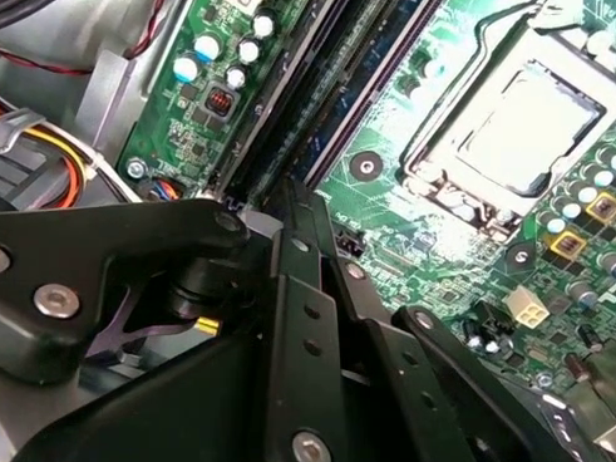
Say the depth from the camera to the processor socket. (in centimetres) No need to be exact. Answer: 16 cm
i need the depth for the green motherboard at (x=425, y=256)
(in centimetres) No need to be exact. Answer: 20 cm
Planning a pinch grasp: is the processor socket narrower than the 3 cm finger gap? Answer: nope
